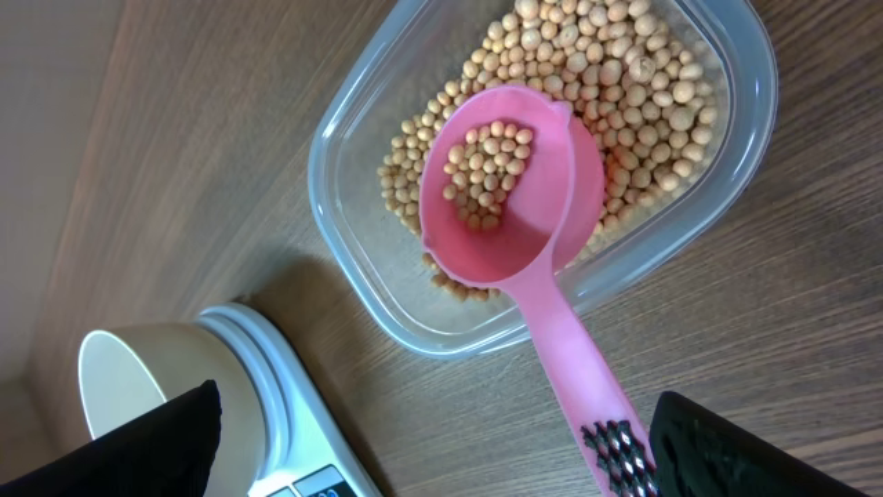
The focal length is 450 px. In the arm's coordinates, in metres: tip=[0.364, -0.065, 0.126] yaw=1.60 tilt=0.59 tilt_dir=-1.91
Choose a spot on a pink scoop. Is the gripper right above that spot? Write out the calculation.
Pink scoop: pixel (507, 257)
Spot straight below the gripper: (534, 322)
Offset right in the picture ≈ -0.026 m
Offset up in the picture ≈ 0.010 m
Picture right, in the arm's axes = (cos(yaw), sin(yaw)) = (cos(1.60), sin(1.60)) = (-0.029, 1.000)
Picture up, in the arm's axes = (-sin(yaw), cos(yaw)) = (-1.000, -0.029)
Move = offset right · picture right + offset up · picture up = -0.026 · (-0.029, 1.000) + 0.010 · (-1.000, -0.029) = (-0.009, -0.026) m
Target = tip + move = (0.364, -0.065) + (-0.009, -0.026) = (0.355, -0.091) m
Distance to move = √((-0.009)² + (-0.026)²) = 0.028 m
Lined up (within 0.02 m)? 0.028 ≥ 0.02, so no
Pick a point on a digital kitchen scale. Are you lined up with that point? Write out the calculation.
Digital kitchen scale: pixel (311, 468)
Spot straight below the gripper: (534, 322)
Offset right in the picture ≈ -0.189 m
Offset up in the picture ≈ -0.185 m
Picture right, in the arm's axes = (cos(yaw), sin(yaw)) = (cos(1.60), sin(1.60)) = (-0.029, 1.000)
Picture up, in the arm's axes = (-sin(yaw), cos(yaw)) = (-1.000, -0.029)
Move = offset right · picture right + offset up · picture up = -0.189 · (-0.029, 1.000) + (-0.185) · (-1.000, -0.029) = (0.190, -0.184) m
Target = tip + move = (0.364, -0.065) + (0.190, -0.184) = (0.554, -0.249) m
Distance to move = √(0.190² + (-0.184)²) = 0.264 m
Lined up (within 0.02 m)? 0.264 ≥ 0.02, so no
